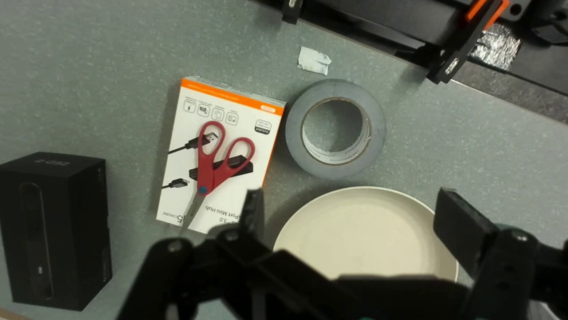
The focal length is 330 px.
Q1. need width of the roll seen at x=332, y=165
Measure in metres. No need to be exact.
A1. Around 0.12 m across.

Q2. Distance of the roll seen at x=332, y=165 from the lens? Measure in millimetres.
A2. 399 mm from the camera.

